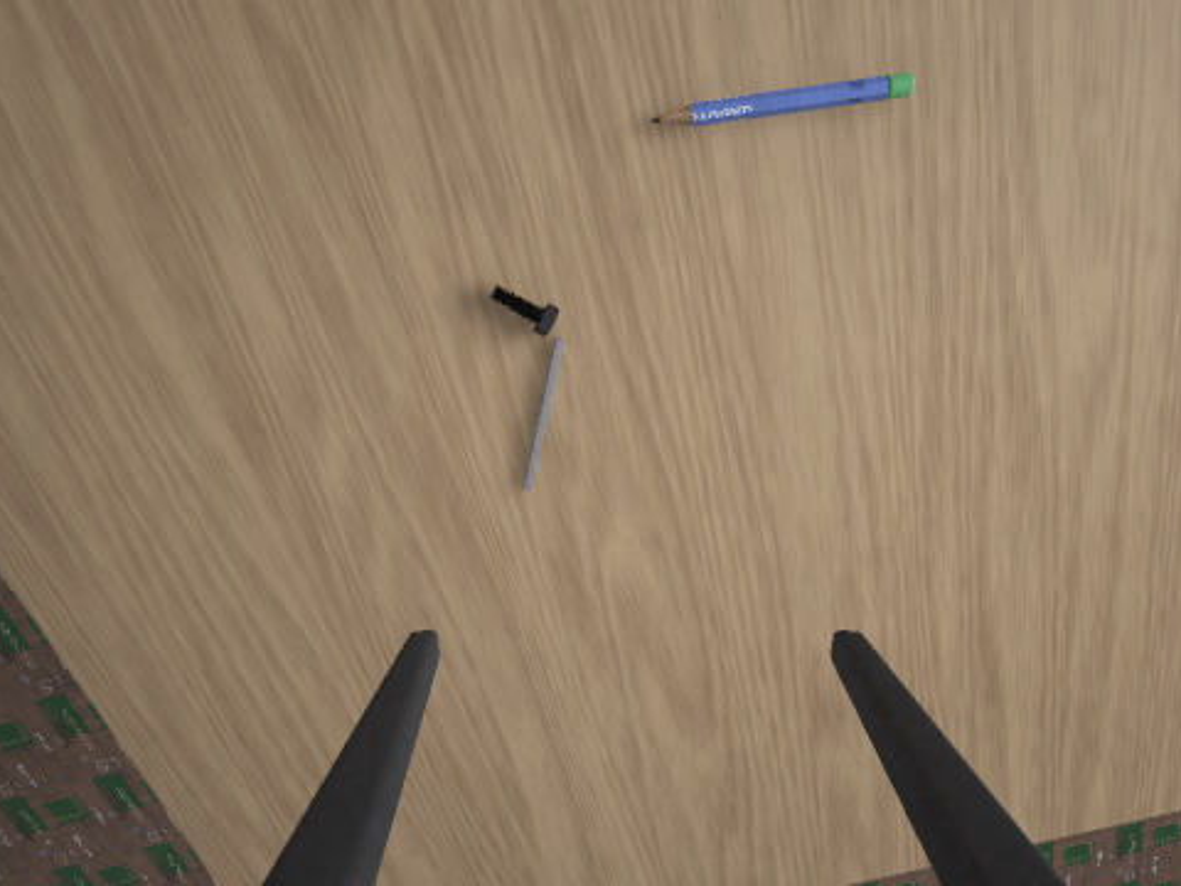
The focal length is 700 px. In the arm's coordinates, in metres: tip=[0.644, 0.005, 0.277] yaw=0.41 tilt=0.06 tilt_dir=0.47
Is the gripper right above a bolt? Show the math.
Bolt: pixel (527, 311)
Where the gripper would land: (580, 365)
Gap right in the picture ≈ -0.023 m
Gap up in the picture ≈ 0.027 m
Picture right, in the arm's axes = (cos(yaw), sin(yaw)) = (cos(0.41), sin(0.41)) = (0.917, 0.399)
Picture up, in the arm's axes = (-sin(yaw), cos(yaw)) = (-0.399, 0.917)
Move = gap right × picture right + gap up × picture up = -0.023 × (0.917, 0.399) + 0.027 × (-0.399, 0.917) = (-0.032, 0.016) m
New position = tip + move = (0.644, 0.005) + (-0.032, 0.016) = (0.612, 0.021) m
Distance to move = √((-0.032)² + 0.016²) = 0.036 m
Lined up (within 0.02 m)? 0.036 ≥ 0.02, so no
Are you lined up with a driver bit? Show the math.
Driver bit: pixel (542, 412)
Where the gripper would land: (580, 365)
Gap right in the picture ≈ -0.018 m
Gap up in the picture ≈ -0.021 m
Picture right, in the arm's axes = (cos(yaw), sin(yaw)) = (cos(0.41), sin(0.41)) = (0.917, 0.399)
Picture up, in the arm's axes = (-sin(yaw), cos(yaw)) = (-0.399, 0.917)
Move = gap right × picture right + gap up × picture up = -0.018 × (0.917, 0.399) + (-0.021) × (-0.399, 0.917) = (-0.008, -0.026) m
New position = tip + move = (0.644, 0.005) + (-0.008, -0.026) = (0.636, -0.021) m
Distance to move = √((-0.008)² + (-0.026)²) = 0.027 m
Lined up (within 0.02 m)? 0.027 ≥ 0.02, so no
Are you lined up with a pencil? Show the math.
Pencil: pixel (791, 102)
Where the gripper would land: (580, 365)
Gap right in the picture ≈ 0.083 m
Gap up in the picture ≈ 0.108 m
Picture right, in the arm's axes = (cos(yaw), sin(yaw)) = (cos(0.41), sin(0.41)) = (0.917, 0.399)
Picture up, in the arm's axes = (-sin(yaw), cos(yaw)) = (-0.399, 0.917)
Move = gap right × picture right + gap up × picture up = 0.083 × (0.917, 0.399) + 0.108 × (-0.399, 0.917) = (0.033, 0.132) m
New position = tip + move = (0.644, 0.005) + (0.033, 0.132) = (0.677, 0.137) m
Distance to move = √(0.033² + 0.132²) = 0.136 m
Lined up (within 0.02 m)? 0.136 ≥ 0.02, so no
